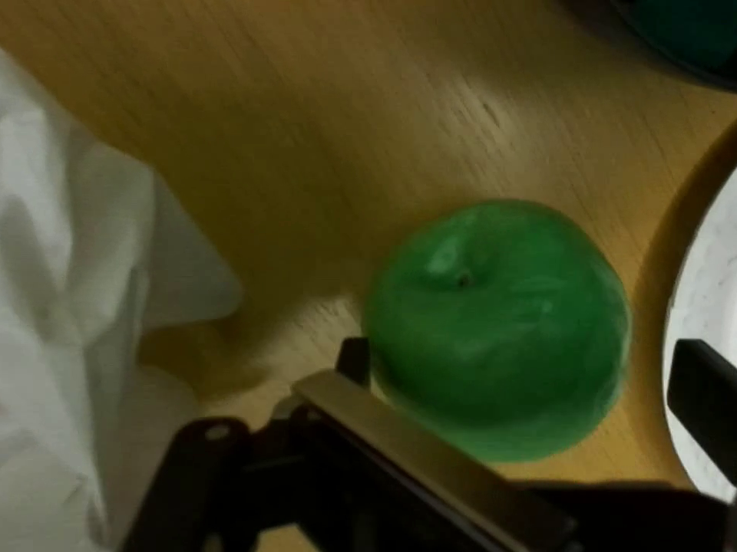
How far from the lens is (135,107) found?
18.2 centimetres

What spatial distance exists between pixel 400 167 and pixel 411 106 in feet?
0.068

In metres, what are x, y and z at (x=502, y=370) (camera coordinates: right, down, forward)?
(0.032, 0.023, 0.132)

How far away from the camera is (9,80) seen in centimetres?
11.6

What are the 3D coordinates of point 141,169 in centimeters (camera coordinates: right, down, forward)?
(-5.6, -2.7, 14.7)

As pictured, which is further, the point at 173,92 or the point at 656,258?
the point at 656,258

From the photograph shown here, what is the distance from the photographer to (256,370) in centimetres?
20.9

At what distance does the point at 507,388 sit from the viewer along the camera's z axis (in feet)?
0.433

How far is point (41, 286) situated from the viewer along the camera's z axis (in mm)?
119

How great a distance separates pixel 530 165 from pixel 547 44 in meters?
0.041

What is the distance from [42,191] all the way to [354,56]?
10.4 centimetres

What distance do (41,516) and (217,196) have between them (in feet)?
0.336

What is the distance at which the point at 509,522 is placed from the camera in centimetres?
7.3

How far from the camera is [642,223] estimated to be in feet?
0.698

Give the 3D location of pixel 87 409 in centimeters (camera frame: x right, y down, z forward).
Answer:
(-5.7, 2.7, 11.9)

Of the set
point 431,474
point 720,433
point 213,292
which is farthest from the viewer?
point 213,292

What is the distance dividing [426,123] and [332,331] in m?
0.082

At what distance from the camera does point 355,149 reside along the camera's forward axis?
19.3 centimetres

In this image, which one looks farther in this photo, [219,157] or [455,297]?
[219,157]

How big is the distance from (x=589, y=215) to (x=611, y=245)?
1.6 centimetres

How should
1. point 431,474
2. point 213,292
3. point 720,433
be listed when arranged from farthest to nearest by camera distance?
point 213,292 > point 720,433 > point 431,474

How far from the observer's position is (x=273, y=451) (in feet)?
0.360

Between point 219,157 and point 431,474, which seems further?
point 219,157
